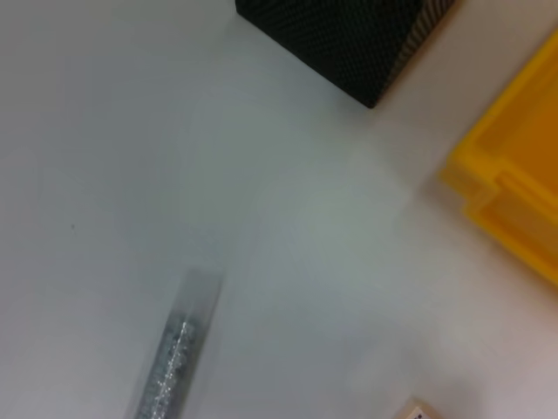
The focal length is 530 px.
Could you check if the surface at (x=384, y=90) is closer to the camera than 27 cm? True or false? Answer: true
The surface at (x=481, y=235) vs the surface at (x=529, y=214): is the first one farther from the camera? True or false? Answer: true
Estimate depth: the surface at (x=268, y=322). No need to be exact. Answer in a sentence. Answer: The surface at (x=268, y=322) lies at roughly 20 cm from the camera.
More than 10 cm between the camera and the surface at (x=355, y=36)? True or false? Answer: true
